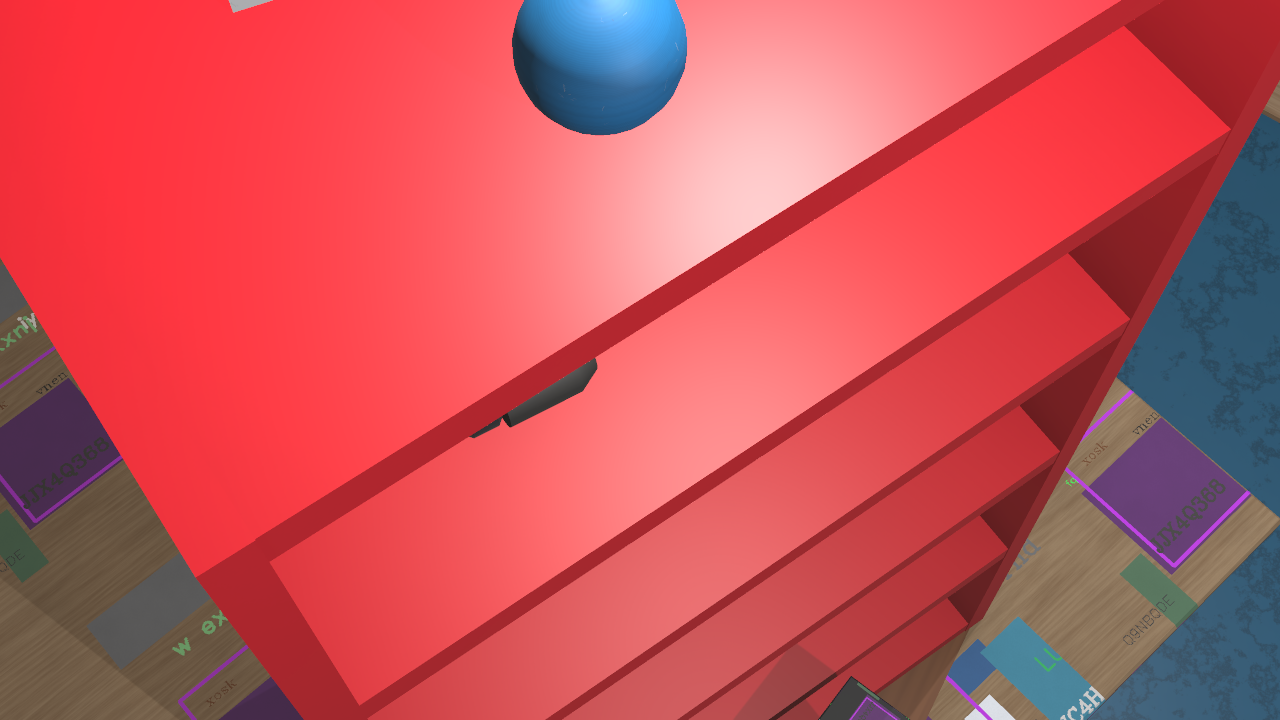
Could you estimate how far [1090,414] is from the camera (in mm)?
770

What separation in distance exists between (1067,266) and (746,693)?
12.30 inches

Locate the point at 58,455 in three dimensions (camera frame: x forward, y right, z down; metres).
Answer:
(1.111, -0.383, 0.063)

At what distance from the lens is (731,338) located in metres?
0.523

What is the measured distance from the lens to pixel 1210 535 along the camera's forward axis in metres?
1.076

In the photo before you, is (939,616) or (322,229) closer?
(322,229)

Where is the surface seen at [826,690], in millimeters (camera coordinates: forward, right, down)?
(1019, 113, 199)

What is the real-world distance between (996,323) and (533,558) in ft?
0.861

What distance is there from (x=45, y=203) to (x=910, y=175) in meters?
0.276

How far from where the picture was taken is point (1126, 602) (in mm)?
1057

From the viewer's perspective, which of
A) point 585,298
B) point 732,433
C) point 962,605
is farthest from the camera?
point 962,605

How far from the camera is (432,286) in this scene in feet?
1.246

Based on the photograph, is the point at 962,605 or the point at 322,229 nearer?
the point at 322,229

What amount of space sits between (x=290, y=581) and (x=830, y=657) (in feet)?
1.503

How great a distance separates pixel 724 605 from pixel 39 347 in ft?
2.235

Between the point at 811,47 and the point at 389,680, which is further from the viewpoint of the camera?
the point at 389,680

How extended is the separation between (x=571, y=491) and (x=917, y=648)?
578 mm

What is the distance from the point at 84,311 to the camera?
1.239 ft

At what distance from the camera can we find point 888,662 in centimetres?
102.7

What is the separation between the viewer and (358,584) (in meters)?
0.490

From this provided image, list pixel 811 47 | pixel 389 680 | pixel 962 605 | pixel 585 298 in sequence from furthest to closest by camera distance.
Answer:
pixel 962 605 → pixel 389 680 → pixel 811 47 → pixel 585 298

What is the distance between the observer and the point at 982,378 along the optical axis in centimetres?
66.5

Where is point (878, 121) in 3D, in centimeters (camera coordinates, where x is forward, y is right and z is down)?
(39.8, 5.6, -5.6)
